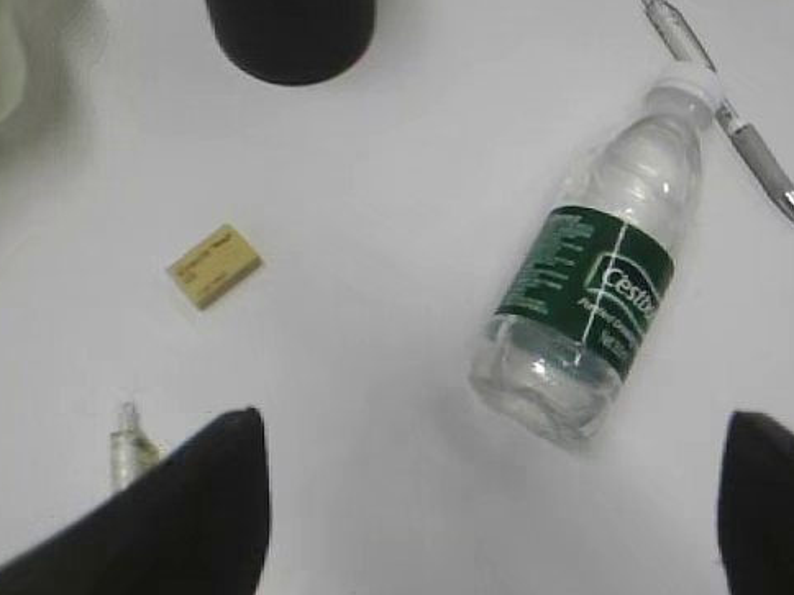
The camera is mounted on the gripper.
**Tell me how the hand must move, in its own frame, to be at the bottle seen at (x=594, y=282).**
Right 3.9 cm, then down 4.0 cm, then forward 17.2 cm.

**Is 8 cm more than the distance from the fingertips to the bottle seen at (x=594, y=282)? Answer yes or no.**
No.

